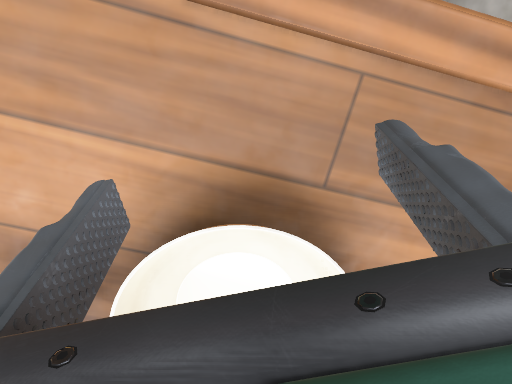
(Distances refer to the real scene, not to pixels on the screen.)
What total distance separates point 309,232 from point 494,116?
222 millimetres

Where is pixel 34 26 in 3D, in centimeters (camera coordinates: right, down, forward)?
(-19.7, -14.7, 38.7)

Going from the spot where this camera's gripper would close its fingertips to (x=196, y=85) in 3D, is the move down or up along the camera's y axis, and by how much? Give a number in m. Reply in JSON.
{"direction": "up", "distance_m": 0.095}

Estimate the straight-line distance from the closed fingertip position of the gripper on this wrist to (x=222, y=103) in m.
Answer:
0.250

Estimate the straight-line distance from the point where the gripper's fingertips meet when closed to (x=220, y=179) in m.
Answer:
0.266

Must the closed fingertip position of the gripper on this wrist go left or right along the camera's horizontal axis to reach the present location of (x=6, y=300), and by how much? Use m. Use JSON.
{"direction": "left", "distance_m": 0.060}

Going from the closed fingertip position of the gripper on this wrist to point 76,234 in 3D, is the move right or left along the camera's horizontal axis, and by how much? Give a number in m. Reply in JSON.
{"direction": "left", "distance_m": 0.056}

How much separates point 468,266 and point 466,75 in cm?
40.3

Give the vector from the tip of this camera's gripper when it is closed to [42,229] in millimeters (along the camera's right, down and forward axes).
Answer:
(-69, 19, -37)

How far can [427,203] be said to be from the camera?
0.129 m

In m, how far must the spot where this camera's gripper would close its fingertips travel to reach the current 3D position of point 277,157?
0.261

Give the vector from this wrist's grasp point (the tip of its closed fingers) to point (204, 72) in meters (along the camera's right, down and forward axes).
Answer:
(-0.045, -0.106, 0.224)

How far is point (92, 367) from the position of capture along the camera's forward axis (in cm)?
6.7

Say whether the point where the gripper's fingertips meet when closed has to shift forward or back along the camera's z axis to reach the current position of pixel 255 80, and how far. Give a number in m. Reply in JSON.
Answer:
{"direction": "forward", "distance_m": 0.229}

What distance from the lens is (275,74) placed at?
41.4 cm

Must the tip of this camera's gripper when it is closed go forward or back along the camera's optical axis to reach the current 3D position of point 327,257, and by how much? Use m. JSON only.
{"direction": "forward", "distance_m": 0.228}

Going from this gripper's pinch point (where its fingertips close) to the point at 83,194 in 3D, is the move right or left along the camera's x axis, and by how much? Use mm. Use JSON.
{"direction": "left", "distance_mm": 65}

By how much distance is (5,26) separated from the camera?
0.386m

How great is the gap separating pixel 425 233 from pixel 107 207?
118 millimetres

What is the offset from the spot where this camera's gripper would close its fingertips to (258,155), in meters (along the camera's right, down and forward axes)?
(0.006, -0.031, 0.257)
